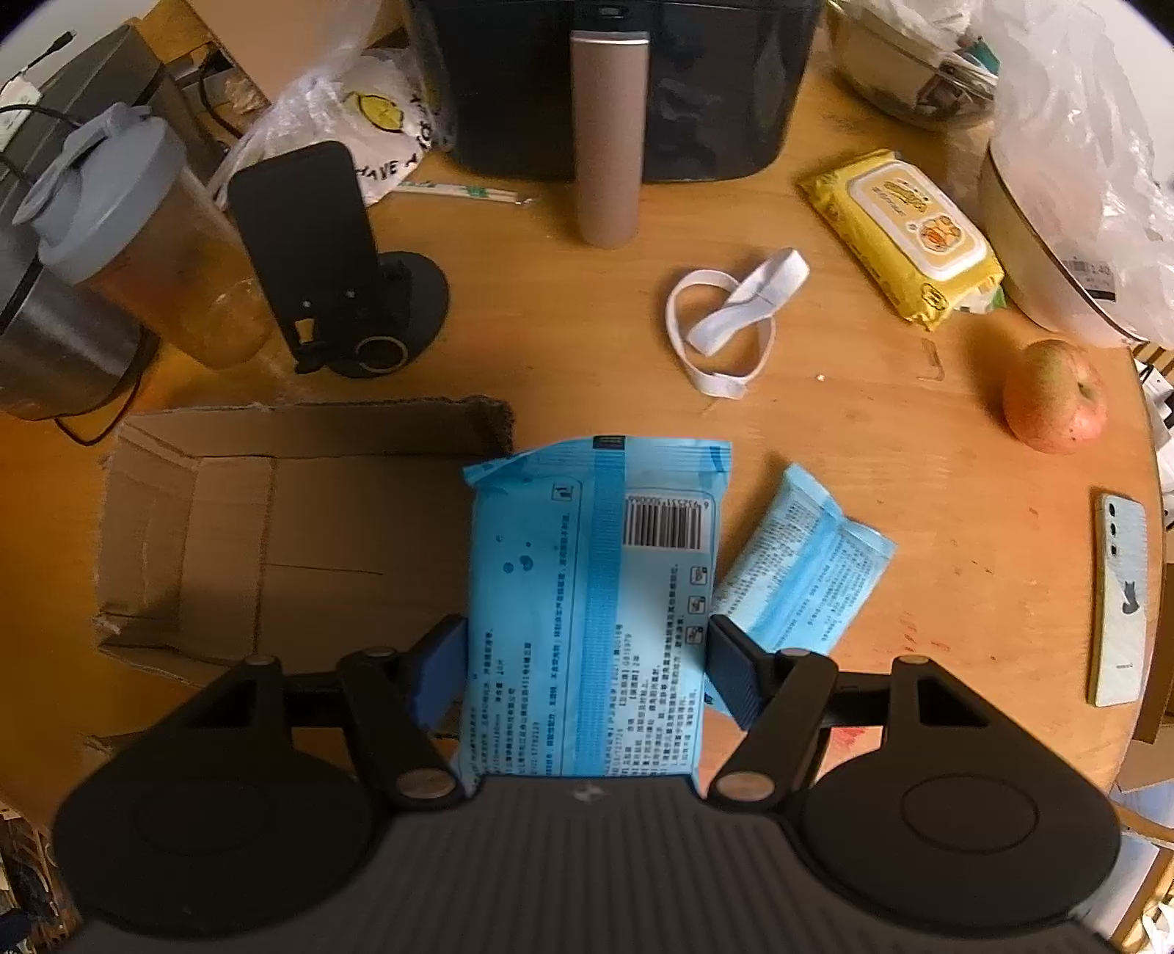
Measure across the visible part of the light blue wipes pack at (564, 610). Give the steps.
True span ≈ 6.1 cm
Opposite edges: (468, 608), (708, 613)
Span in pixels = √((708 - 468)² + (613 - 608)²) = 240 px
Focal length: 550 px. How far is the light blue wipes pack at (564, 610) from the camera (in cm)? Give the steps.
Depth = focal length · true span / span in pixels = 550 · 6.1 / 240 = 14.0 cm
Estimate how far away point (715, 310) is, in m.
0.303
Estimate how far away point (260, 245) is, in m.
0.206
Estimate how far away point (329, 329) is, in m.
0.251
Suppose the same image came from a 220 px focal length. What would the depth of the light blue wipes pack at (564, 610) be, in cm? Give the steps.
Depth = focal length · true span / span in pixels = 220 · 6.1 / 240 = 5.6 cm
